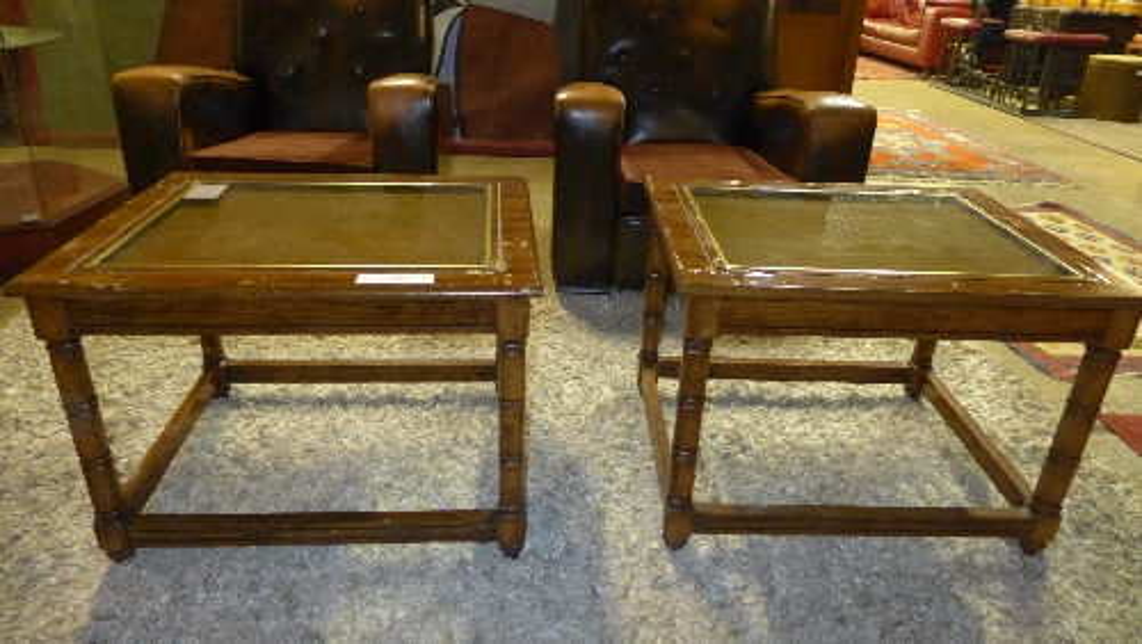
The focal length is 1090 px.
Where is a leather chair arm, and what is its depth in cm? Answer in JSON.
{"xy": [585, 183], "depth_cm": 264.1}
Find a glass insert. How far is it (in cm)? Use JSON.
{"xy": [318, 229], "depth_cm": 182.5}
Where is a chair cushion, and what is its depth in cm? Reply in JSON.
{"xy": [288, 154], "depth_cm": 259.1}
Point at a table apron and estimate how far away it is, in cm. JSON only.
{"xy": [282, 316], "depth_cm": 161.5}
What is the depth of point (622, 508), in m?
1.946
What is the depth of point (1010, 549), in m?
1.875
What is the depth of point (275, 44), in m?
2.942
